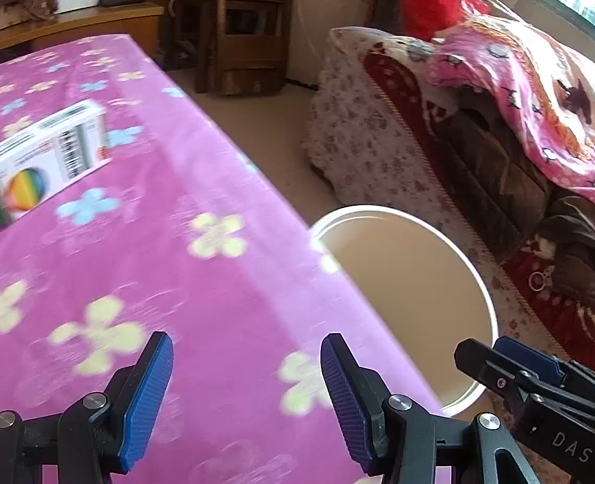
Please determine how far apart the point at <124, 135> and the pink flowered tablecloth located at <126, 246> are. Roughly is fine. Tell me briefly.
Looks like 14 cm.
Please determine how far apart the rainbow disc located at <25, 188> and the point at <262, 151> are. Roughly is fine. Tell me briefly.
Looks like 95 cm.
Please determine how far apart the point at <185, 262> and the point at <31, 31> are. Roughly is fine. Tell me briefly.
Looks like 133 cm.
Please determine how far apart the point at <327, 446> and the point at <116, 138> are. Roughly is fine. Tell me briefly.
Looks like 29 cm.
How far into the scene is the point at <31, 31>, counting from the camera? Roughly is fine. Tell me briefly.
Somewhere near 69 cm.
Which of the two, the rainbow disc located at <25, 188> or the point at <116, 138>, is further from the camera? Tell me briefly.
The farther one is the point at <116, 138>.
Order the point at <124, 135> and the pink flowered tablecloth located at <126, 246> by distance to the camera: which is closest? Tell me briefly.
The pink flowered tablecloth located at <126, 246> is nearer the lens.
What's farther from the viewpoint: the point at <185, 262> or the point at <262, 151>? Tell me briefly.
It would be the point at <262, 151>.
